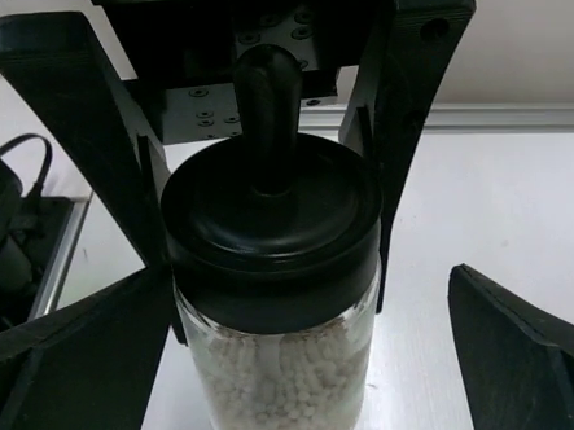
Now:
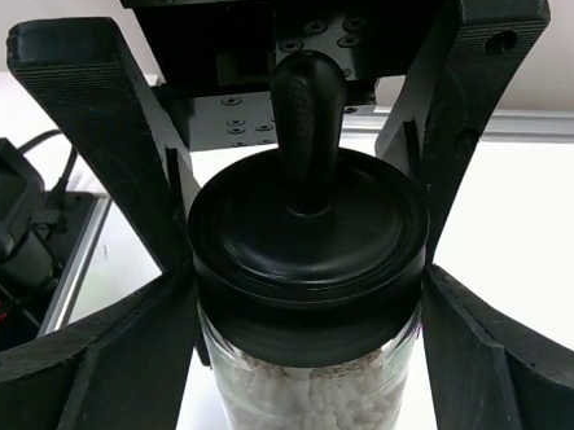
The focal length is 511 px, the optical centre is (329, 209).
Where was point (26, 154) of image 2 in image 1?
[2, 157]
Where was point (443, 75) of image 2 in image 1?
moved
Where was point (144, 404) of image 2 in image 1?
on the gripper
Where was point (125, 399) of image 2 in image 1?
on the gripper
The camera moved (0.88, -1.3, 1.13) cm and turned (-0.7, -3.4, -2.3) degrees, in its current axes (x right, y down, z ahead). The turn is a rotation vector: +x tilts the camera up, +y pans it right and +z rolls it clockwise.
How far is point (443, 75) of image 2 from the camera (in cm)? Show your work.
Match in image 1: it moved, so can't triangulate
Depth by eye ≈ 11.8 cm
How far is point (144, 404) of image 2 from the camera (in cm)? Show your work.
Match in image 1: it moves with the camera, so can't triangulate
Depth by eye ≈ 10.4 cm
